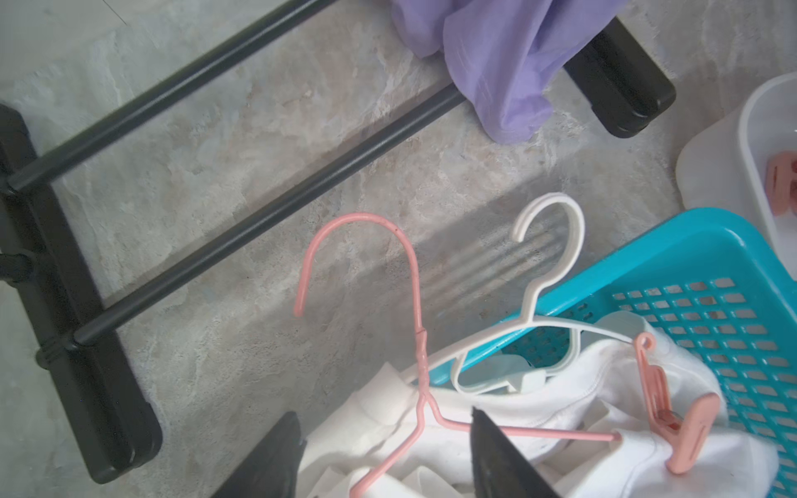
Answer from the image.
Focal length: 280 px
the teal basket seen at (707, 241) offset from the gripper tips along pointing direction ... 9.4cm
wrist-cam vertical offset from the tool axis to the teal basket seen at (707, 241) ... 2.2cm up
forward gap from the jaw tips along the gripper's axis to the white t-shirt seen at (556, 406) ... 5.2cm
